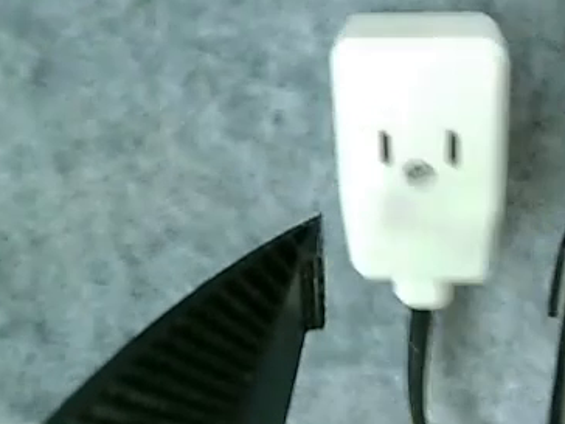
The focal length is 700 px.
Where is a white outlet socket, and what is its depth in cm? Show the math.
Location: (416, 135)
Opposite edges: (419, 14), (419, 277)
Apparent size = 277 - 14 = 263 px
Actual size ≈ 4.9 cm
Depth = focal length · actual size / apparent size = 700 · 4.9 / 263 = 13.0 cm
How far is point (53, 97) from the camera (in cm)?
13.9
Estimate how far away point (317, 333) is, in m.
0.168
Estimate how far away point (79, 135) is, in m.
0.143
